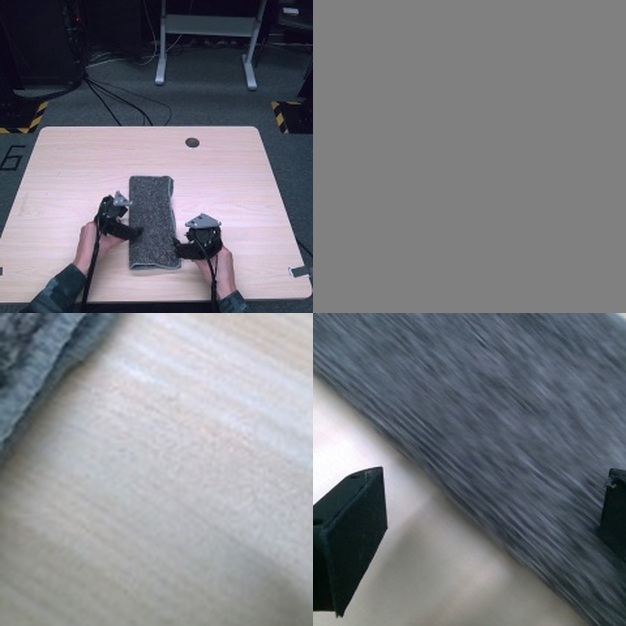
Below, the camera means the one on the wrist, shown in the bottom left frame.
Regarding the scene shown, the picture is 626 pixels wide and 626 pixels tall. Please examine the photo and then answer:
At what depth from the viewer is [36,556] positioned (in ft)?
0.394

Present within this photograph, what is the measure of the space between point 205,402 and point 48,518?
0.135 feet

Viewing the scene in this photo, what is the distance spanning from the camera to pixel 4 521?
0.400ft

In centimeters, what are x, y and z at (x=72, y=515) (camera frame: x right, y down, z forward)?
(-1.6, 0.9, 12.4)

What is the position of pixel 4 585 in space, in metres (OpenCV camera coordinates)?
(-0.028, 0.021, 0.117)

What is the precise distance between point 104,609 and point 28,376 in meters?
0.048

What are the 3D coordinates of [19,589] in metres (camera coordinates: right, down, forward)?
(-0.025, 0.022, 0.117)

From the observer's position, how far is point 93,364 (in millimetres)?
138

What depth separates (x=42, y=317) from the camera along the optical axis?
0.133m

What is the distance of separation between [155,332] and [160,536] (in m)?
0.047

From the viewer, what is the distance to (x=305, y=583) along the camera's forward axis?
0.409ft

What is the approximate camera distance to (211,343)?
0.470ft

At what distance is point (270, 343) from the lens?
0.145 meters

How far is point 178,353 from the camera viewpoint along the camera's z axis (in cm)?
14.1

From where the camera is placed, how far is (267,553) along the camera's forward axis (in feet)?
0.413
